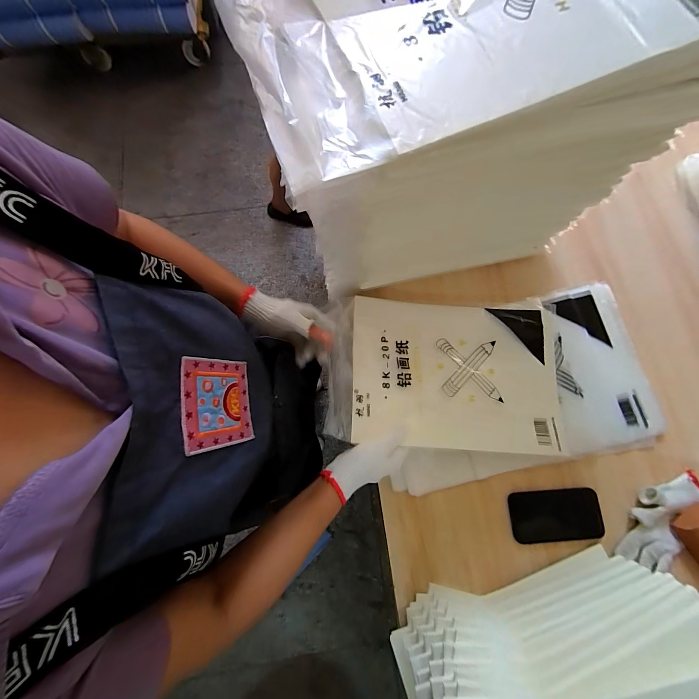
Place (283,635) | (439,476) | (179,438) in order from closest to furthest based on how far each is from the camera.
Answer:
(179,438)
(439,476)
(283,635)

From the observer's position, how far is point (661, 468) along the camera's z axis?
1.675ft

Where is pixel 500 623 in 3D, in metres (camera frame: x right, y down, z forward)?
(0.200, 0.363, 0.395)

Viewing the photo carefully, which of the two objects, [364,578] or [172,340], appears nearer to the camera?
[172,340]

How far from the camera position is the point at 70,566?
160 mm

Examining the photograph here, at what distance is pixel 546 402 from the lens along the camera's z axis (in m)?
0.515

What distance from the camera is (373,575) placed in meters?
1.132

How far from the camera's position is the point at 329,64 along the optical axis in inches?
9.96

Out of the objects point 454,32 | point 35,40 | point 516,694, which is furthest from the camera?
point 35,40

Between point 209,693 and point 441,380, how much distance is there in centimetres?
147.3

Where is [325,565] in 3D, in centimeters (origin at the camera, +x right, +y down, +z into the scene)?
(-9.2, 84.6, 116.6)

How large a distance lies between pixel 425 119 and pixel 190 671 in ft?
1.754

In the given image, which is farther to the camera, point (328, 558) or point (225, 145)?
point (225, 145)

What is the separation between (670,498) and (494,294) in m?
0.437

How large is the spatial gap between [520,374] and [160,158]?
210.3cm

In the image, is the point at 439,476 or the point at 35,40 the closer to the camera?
the point at 439,476

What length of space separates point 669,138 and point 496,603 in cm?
64.3

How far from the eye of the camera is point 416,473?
483 millimetres

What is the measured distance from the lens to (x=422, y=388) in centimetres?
48.8

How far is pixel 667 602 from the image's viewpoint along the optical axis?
1.168 ft

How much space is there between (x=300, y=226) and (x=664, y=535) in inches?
60.98

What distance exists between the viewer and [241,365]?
31.2 centimetres

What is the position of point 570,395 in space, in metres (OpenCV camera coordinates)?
(0.392, 0.082, 0.529)
